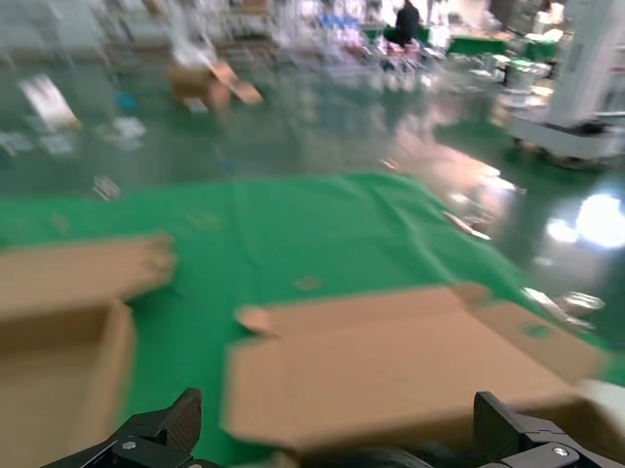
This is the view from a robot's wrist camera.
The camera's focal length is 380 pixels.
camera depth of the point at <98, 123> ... 362 centimeters
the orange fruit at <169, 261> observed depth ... not in the image
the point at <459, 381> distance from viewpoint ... 33 centimeters
